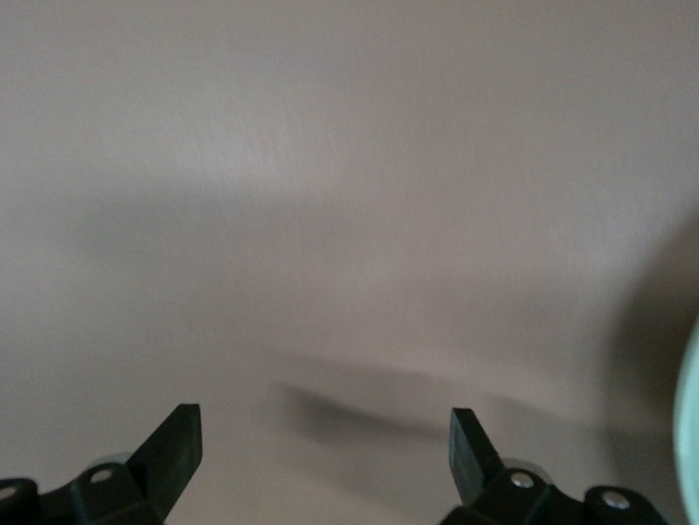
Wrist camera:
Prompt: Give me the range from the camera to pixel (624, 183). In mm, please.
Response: approx. 158mm

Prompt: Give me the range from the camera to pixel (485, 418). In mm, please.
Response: approx. 178mm

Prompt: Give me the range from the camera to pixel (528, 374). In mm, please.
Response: approx. 172mm

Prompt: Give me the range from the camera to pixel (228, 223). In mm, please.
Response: approx. 194mm

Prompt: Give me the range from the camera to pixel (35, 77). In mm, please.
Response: approx. 208mm

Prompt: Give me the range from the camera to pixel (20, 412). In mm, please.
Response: approx. 230mm

